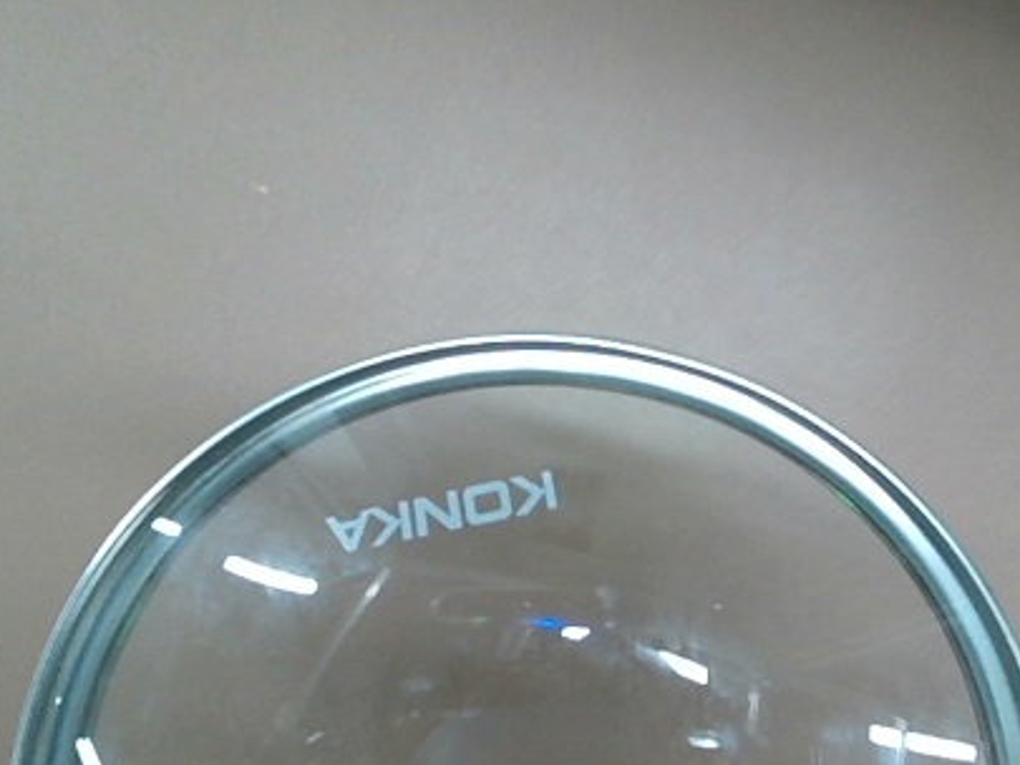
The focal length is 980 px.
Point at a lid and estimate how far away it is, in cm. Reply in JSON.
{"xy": [472, 567], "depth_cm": 17.9}
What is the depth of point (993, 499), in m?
0.36
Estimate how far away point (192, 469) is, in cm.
15.9
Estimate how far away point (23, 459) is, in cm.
35.6
